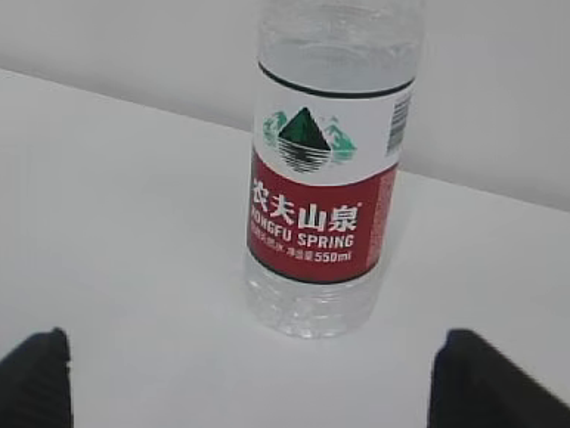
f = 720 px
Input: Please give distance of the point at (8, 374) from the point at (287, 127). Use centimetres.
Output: 19.3
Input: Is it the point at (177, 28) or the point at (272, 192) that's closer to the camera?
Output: point at (272, 192)
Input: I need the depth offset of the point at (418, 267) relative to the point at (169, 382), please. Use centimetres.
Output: 8.3
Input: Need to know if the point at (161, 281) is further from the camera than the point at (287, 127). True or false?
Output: True.
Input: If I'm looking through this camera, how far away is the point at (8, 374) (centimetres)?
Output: 9.8
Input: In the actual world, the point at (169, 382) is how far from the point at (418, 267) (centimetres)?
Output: 15.3
